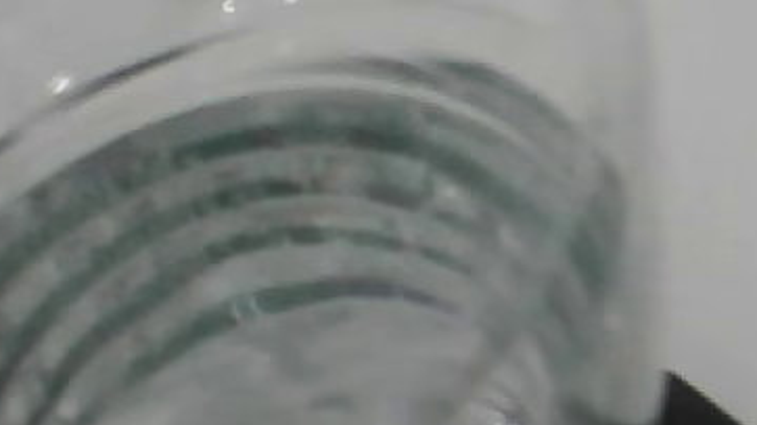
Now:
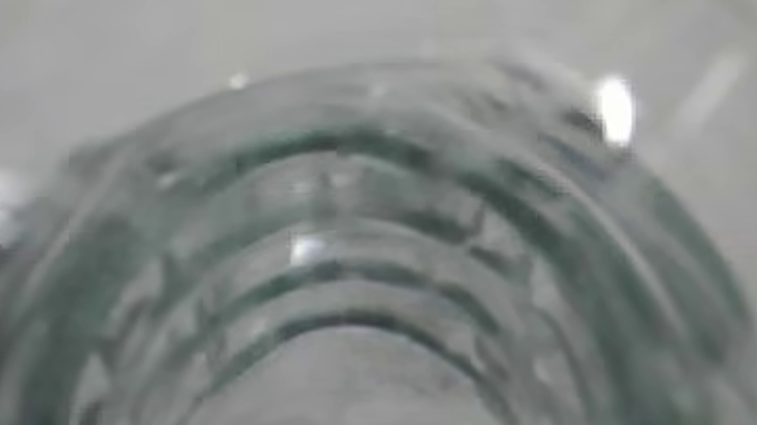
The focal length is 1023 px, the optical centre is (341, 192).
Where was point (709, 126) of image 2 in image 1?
out of view
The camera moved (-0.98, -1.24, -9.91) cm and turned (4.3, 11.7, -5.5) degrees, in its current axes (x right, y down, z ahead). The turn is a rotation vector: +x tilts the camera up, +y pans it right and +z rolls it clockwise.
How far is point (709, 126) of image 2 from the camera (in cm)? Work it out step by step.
In image 1: out of view, so can't triangulate
Depth ≈ 36.5 cm
